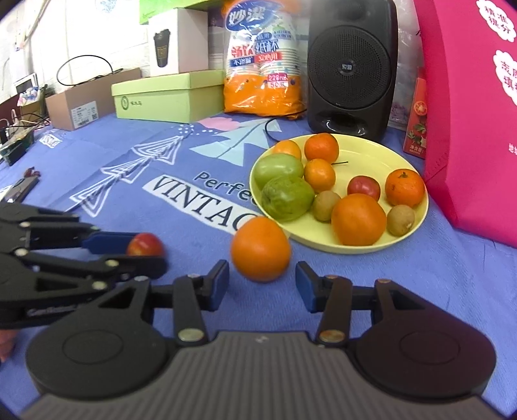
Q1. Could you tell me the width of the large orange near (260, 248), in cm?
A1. 4.2 cm

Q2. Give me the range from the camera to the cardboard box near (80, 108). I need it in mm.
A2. 471 mm

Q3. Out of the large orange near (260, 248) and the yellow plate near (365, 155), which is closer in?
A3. the large orange

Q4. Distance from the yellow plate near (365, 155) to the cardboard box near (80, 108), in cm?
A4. 67.4 cm

